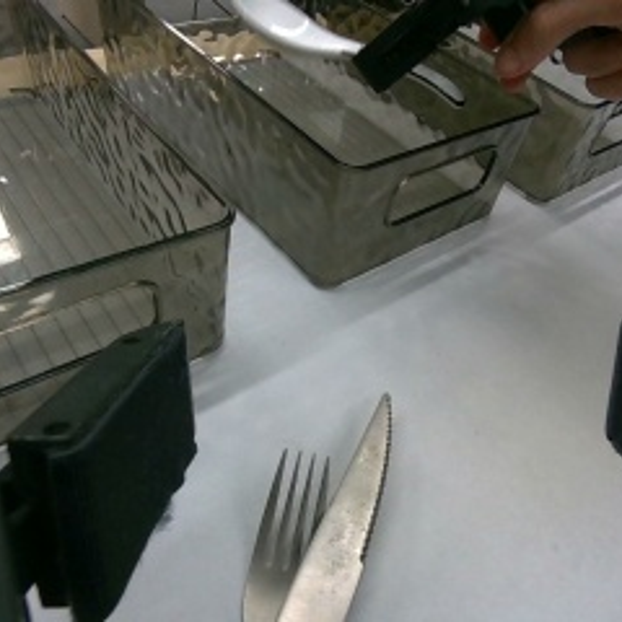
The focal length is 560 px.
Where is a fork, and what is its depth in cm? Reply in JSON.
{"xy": [283, 540], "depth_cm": 20.2}
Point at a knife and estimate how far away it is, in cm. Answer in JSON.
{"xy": [327, 576], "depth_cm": 18.8}
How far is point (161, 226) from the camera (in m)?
0.27
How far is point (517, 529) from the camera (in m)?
0.23
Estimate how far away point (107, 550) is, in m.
0.07
